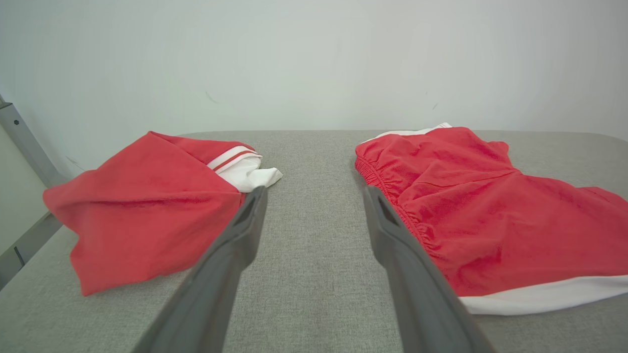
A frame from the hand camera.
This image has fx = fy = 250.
Camera-to-shorts @ (492, 215) range? In mm, please. 257
Give me the direct distance from the shorts @ (492, 215) to the point at (163, 206). In mm, please. 322
Checking: how far is the point at (163, 206) from my camera right now? In mm, please. 210
I'm trying to tell which is farther from the camera, the point at (47, 127) or the point at (557, 324). point at (47, 127)
